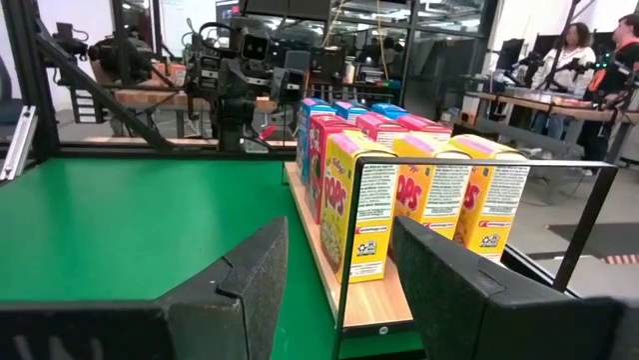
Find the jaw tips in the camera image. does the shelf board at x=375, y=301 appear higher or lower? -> Lower.
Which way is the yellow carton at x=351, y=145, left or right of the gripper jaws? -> Right.
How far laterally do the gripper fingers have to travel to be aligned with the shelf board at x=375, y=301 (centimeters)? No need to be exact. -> 4 centimeters to the right.
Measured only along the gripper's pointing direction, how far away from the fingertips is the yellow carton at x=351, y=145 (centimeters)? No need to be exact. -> About 18 centimeters.
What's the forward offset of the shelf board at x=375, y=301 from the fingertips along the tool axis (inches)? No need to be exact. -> About 5 inches.
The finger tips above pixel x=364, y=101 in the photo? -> No.
